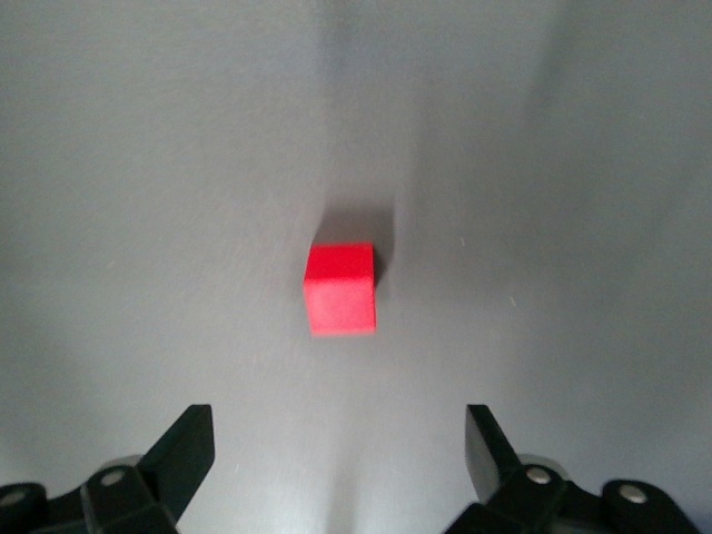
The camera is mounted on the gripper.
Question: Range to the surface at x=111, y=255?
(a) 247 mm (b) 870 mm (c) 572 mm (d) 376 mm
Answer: a

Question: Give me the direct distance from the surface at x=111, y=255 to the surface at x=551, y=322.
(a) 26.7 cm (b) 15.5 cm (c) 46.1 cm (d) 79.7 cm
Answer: a

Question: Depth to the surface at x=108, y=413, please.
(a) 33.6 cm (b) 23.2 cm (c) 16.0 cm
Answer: a

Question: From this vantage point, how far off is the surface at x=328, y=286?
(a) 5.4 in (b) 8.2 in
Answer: b

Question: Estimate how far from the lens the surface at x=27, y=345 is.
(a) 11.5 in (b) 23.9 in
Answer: a

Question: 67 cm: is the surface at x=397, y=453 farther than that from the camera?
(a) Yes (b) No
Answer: b

